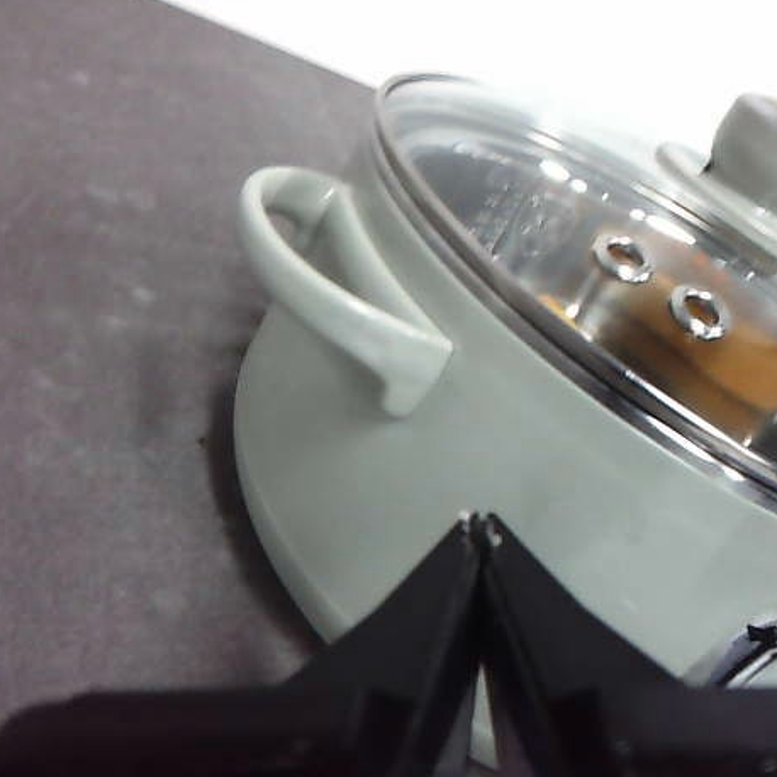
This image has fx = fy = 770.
<question>Relative move from jaws to the knob in centimeters?</question>
<answer>right by 8.7, up by 5.5, forward by 12.3</answer>
